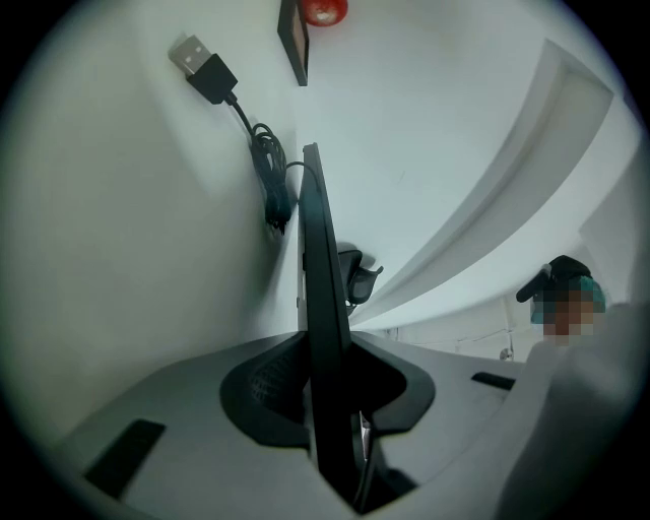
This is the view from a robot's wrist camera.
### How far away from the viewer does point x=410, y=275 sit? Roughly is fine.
Maybe 41 in.

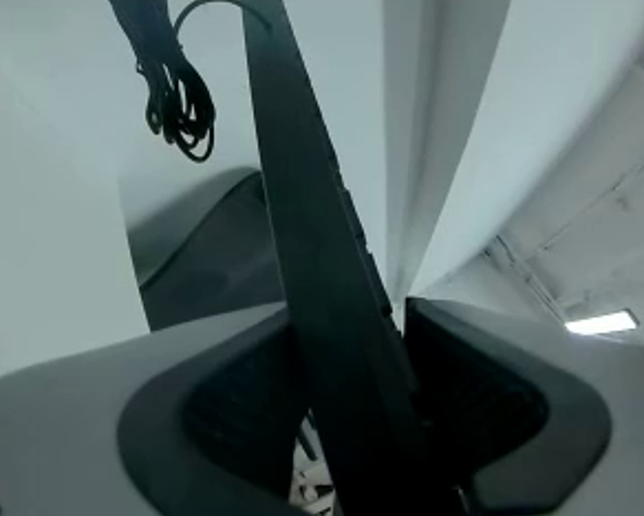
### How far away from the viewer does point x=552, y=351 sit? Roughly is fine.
Maybe 3 in.

